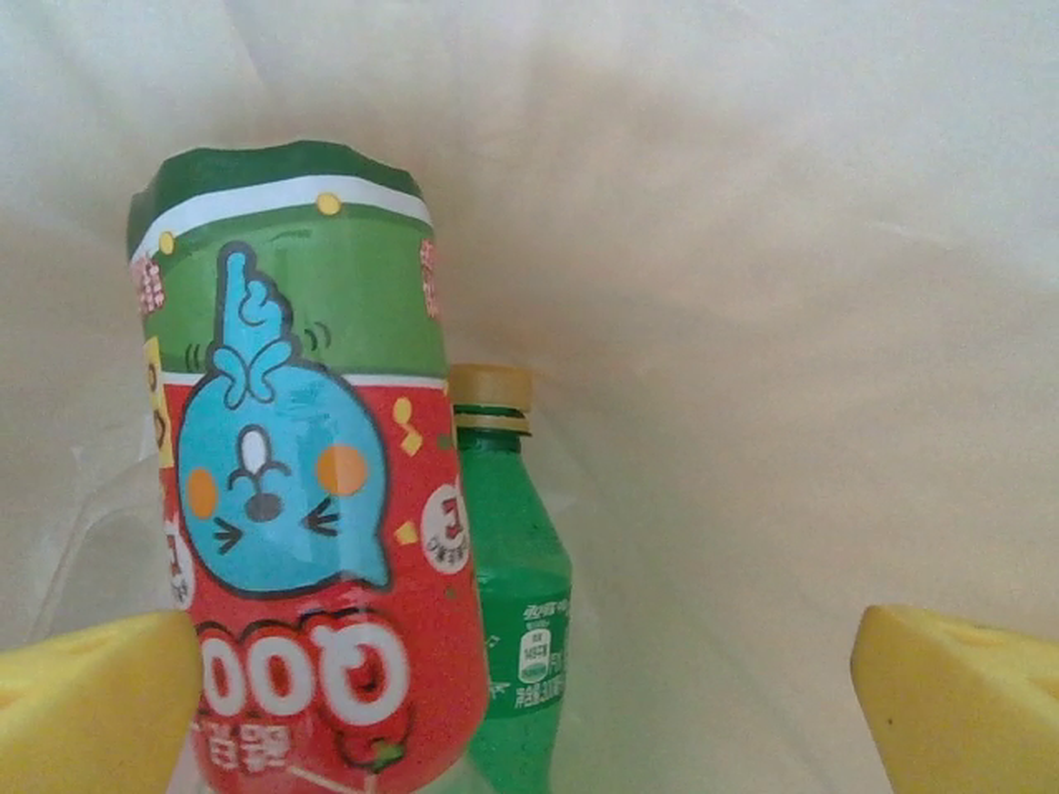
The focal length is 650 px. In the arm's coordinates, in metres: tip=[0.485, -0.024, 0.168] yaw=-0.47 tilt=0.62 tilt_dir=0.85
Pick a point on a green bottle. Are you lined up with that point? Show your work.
Green bottle: pixel (517, 612)
Spot straight below the gripper: (470, 576)
Error right in the picture ≈ 0.012 m
Error up in the picture ≈ -0.011 m
Picture right, in the arm's axes = (cos(yaw), sin(yaw)) = (cos(-0.47), sin(-0.47)) = (0.892, -0.453)
Picture up, in the arm's axes = (-sin(yaw), cos(yaw)) = (0.453, 0.892)
Move = error right × picture right + error up × picture up = 0.012 × (0.892, -0.453) + (-0.011) × (0.453, 0.892) = (0.006, -0.015) m
Target = tip + move = (0.485, -0.024) + (0.006, -0.015) = (0.491, -0.039) m
Length of the move = √(0.006² + (-0.015)²) = 0.016 m
Lined up (within 0.02 m)? 0.016 < 0.02, so yes
